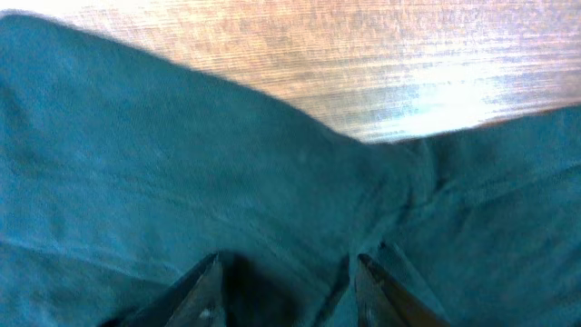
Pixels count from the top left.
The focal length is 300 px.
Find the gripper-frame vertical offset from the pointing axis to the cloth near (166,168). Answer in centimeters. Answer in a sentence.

The TCP, moving up or down in the tool frame to center on the cloth near (166,168), needs to go 2.6 cm up.

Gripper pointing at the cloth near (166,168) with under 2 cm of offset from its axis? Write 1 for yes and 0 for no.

0

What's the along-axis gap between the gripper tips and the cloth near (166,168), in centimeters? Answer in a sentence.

The approach-axis offset between the TCP and the cloth near (166,168) is 2.0 cm.

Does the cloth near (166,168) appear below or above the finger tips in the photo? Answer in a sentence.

In the photo, the cloth near (166,168) is above the finger tips.

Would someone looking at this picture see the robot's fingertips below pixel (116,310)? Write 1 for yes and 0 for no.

0.

